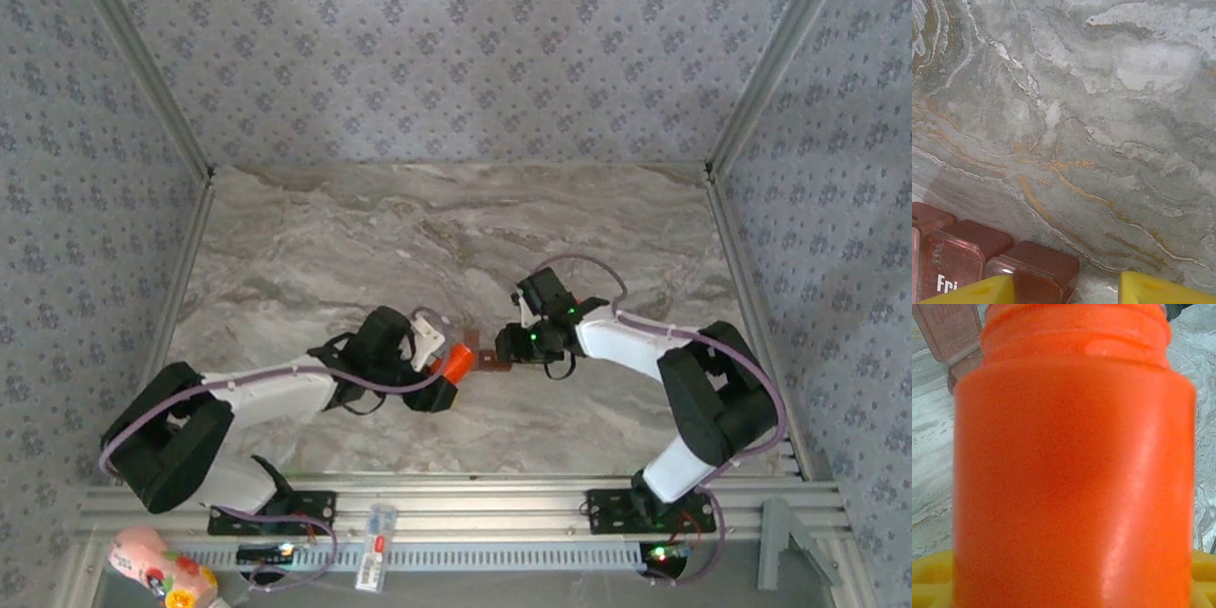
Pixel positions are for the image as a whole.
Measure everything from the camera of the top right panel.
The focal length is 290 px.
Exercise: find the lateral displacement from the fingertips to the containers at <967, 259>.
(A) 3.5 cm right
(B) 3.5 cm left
B

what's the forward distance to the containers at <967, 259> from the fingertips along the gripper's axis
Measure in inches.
0.4 in

